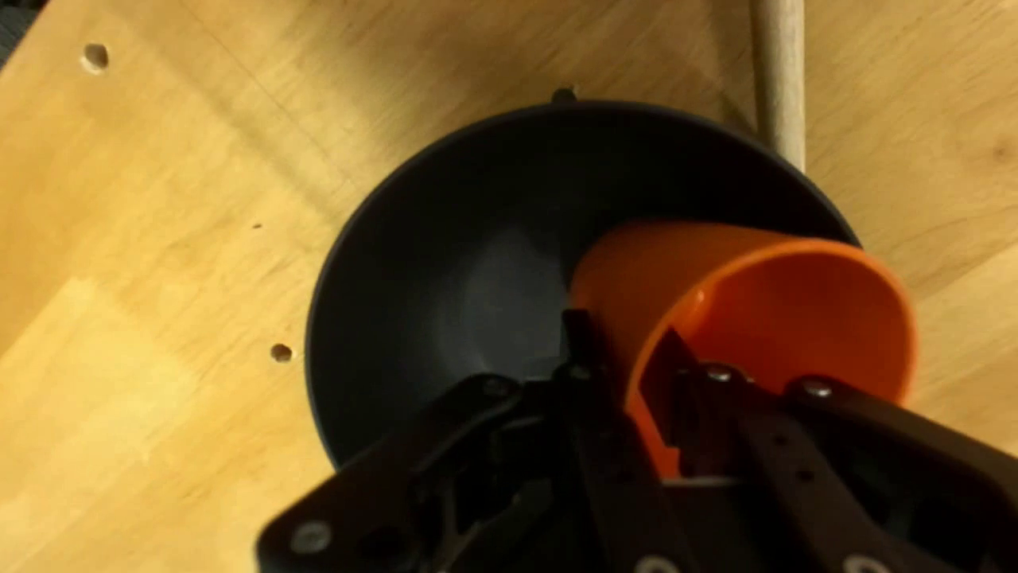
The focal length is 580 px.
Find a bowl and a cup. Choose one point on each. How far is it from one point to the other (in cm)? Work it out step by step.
Bowl: at (413, 255), depth ~ 20.4 cm
Cup: at (804, 311), depth ~ 18.4 cm
Difference in the image plane ~ 12.8 cm
Depth difference = 20.4 - 18.4 = 2.0 cm
Total distance = sqrt(difference in the image plane**2 + depth difference**2) = sqrt(12.8**2 + 2.0**2) = 13.0 cm
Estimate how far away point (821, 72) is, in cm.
19.7
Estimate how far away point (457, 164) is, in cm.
16.8
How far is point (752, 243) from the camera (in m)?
0.14
